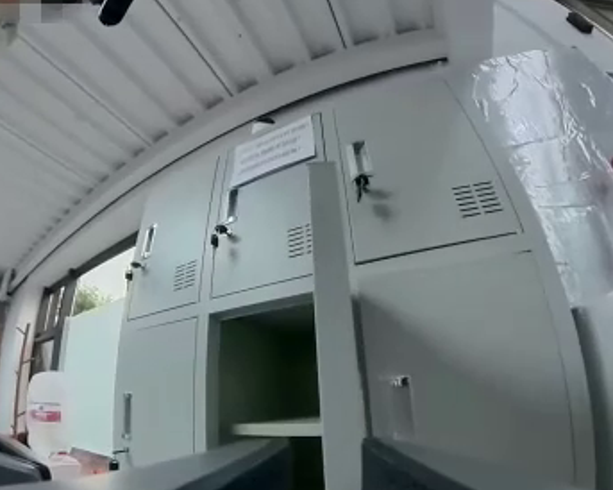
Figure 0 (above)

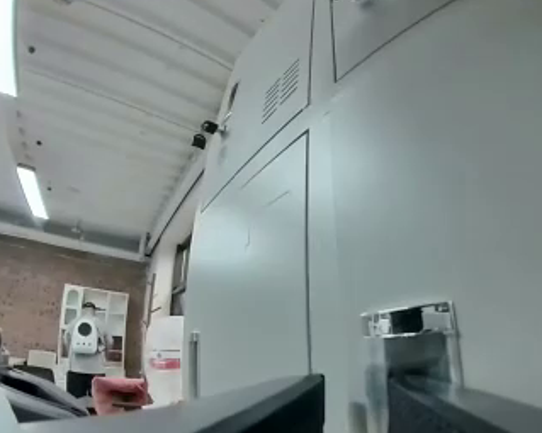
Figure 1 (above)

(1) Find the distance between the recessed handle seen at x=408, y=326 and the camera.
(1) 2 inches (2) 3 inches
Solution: (2) 3 inches
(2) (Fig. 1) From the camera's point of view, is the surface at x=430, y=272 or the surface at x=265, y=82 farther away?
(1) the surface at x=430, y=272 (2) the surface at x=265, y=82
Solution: (2) the surface at x=265, y=82
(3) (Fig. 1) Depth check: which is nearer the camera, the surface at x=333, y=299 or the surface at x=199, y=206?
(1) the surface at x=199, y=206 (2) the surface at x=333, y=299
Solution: (2) the surface at x=333, y=299
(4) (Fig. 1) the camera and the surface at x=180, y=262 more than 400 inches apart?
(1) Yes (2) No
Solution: (2) No
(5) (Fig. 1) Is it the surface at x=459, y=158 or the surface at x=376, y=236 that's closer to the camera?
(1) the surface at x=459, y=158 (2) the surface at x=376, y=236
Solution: (1) the surface at x=459, y=158
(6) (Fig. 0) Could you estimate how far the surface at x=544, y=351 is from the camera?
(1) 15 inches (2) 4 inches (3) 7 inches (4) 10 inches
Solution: (4) 10 inches
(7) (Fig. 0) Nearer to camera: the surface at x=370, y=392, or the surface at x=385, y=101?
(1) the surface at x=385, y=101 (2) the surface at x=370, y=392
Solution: (2) the surface at x=370, y=392
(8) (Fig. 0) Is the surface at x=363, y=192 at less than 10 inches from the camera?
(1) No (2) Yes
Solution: (1) No
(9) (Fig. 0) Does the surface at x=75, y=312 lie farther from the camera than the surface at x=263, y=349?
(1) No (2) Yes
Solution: (2) Yes
